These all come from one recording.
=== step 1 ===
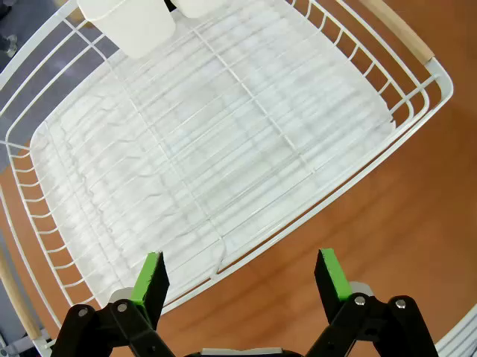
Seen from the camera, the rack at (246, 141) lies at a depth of 304 mm.
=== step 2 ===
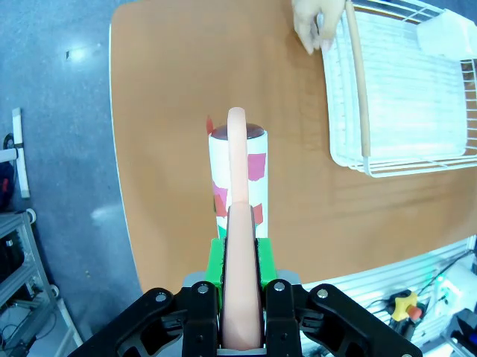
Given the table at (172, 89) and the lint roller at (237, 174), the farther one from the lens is the table.
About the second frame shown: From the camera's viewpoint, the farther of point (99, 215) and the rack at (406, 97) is point (99, 215).
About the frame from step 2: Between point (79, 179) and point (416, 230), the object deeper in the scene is point (79, 179).
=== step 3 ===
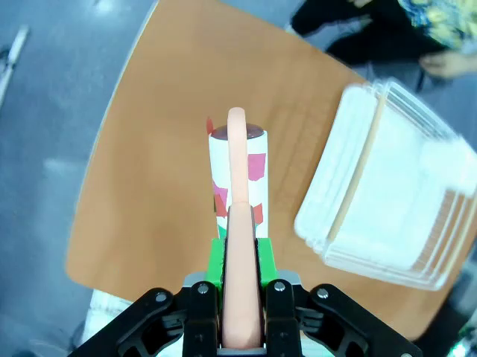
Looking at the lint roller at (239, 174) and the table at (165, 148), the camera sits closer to the lint roller.
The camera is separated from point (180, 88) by 429 mm.
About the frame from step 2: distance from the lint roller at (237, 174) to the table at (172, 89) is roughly 344 mm
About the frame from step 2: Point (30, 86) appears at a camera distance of 1097 mm.
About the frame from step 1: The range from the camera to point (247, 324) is 281 mm.
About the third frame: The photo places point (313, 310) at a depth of 98 mm.
